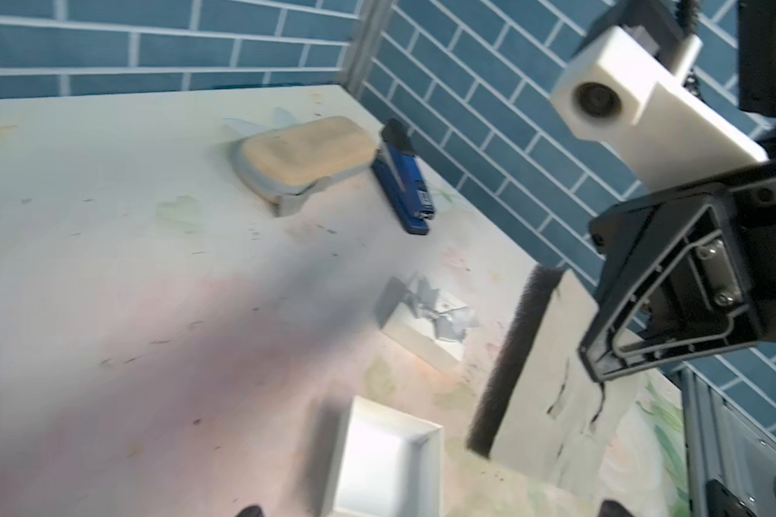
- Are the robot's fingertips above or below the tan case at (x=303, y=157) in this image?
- Below.
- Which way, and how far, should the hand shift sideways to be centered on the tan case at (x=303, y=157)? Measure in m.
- Left by 0.127 m.
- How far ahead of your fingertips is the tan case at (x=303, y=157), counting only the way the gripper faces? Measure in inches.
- 13.7 in.
